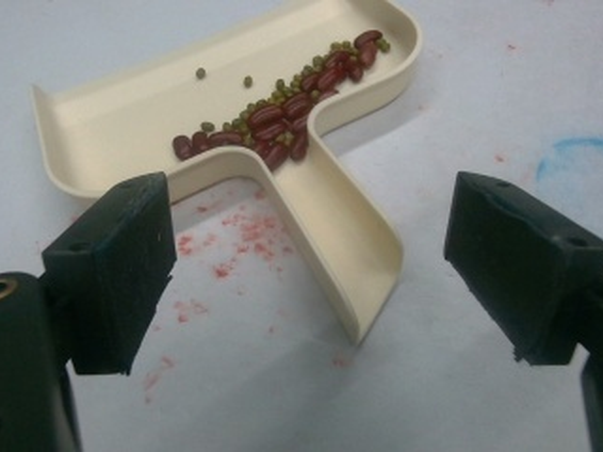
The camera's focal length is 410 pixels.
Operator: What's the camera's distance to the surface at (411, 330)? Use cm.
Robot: That's 13.5 cm.
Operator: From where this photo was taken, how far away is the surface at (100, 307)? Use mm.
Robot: 72 mm or so.
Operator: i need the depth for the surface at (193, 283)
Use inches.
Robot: Close to 5.9 in.
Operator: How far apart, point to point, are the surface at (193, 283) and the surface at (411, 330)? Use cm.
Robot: The distance is about 7.9 cm.
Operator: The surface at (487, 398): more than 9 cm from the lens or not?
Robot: yes
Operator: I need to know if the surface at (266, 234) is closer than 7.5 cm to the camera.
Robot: no
